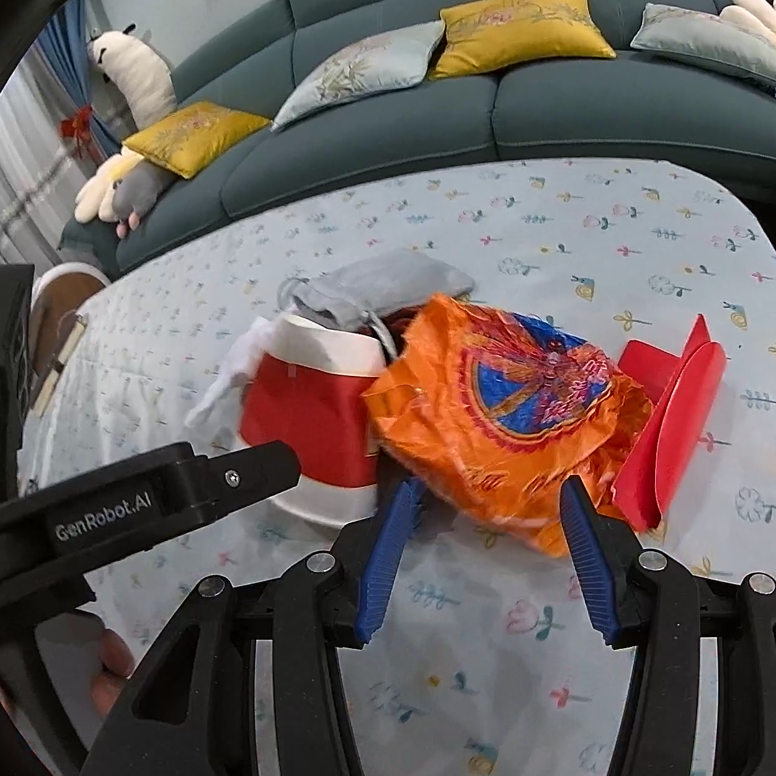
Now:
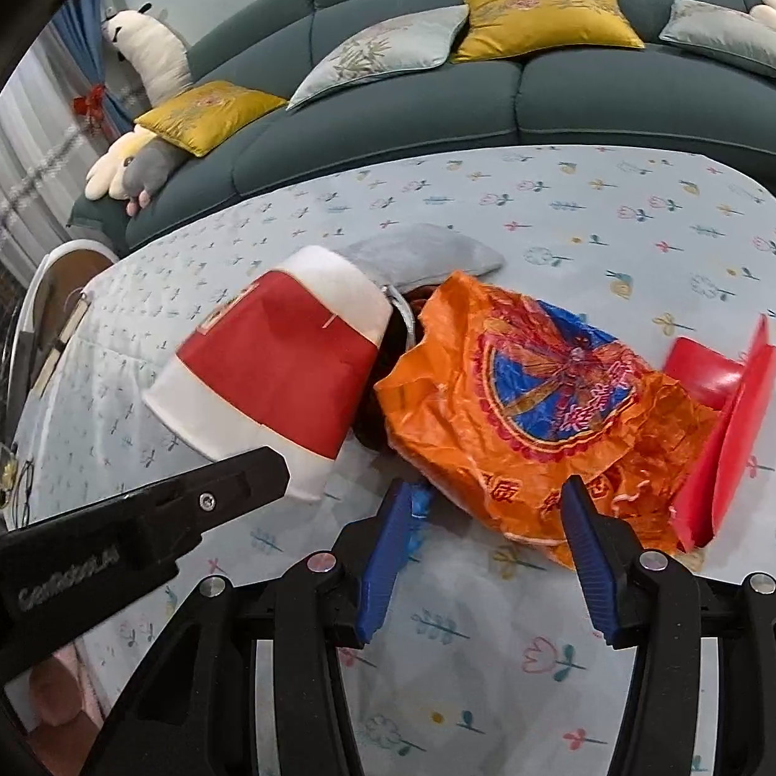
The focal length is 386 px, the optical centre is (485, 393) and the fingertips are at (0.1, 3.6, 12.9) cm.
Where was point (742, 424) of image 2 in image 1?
[685, 408]
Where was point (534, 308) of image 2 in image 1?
[509, 321]
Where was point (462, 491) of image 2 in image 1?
[446, 482]
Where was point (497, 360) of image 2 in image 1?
[480, 371]
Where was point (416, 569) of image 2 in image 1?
[411, 545]
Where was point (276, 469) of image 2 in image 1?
[288, 461]
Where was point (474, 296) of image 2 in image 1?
[453, 314]
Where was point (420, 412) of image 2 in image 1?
[406, 416]
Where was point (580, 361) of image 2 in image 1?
[556, 364]
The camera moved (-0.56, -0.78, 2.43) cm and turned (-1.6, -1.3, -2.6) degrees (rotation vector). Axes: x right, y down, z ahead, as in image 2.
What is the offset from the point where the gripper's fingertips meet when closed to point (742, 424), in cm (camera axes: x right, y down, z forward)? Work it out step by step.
Match in image 1: (685, 408)
Lens distortion: too large to triangulate
Depth by eye: about 11.4 cm
Right of the camera: about 9.1 cm
Down from the camera: about 1.1 cm
Offset = (right, down, depth) - fingertips = (9.1, 1.1, 11.4) - (0.1, 3.6, 12.9) = (9.0, -2.5, -1.5) cm
Would the fingertips close on that exact spot? no
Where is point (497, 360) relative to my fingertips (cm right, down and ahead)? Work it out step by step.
Match in image 1: (480, 371)
Lens distortion: too large to triangulate
Depth by eye: about 13.9 cm
Right of the camera = (x - centre x) * depth / focal length = (497 - 485) * 13.9 / 386 = 0.4 cm
Down from the camera = (y - centre y) * depth / focal length = (360 - 393) * 13.9 / 386 = -1.2 cm
Offset = (right, down, depth) - fingertips = (0.4, -1.2, 13.9) - (0.1, 3.6, 12.9) = (0.3, -4.8, 1.0) cm
Would the fingertips close on that exact spot? no
